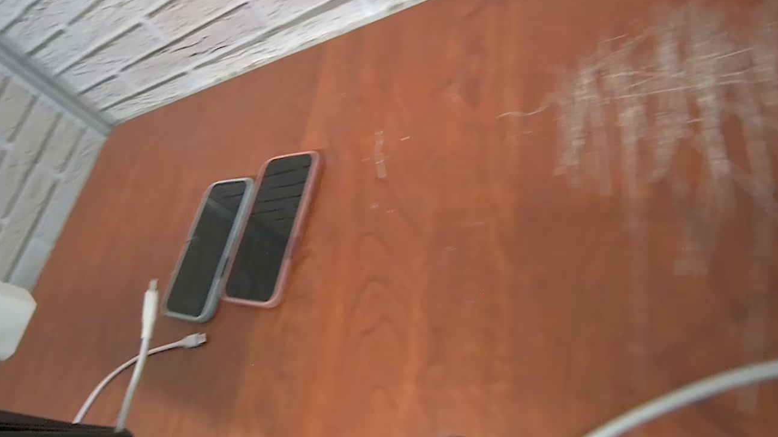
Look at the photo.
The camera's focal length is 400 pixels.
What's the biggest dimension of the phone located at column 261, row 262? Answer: The estimated length of the phone located at column 261, row 262 is 15.5 cm.
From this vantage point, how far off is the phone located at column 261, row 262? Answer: The distance between the lens and the phone located at column 261, row 262 is 38.1 cm.
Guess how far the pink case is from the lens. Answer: From the lens, the pink case is about 40.6 cm away.
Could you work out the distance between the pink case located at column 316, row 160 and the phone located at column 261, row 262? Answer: Between the pink case located at column 316, row 160 and the phone located at column 261, row 262, the distance is 11.0 cm.
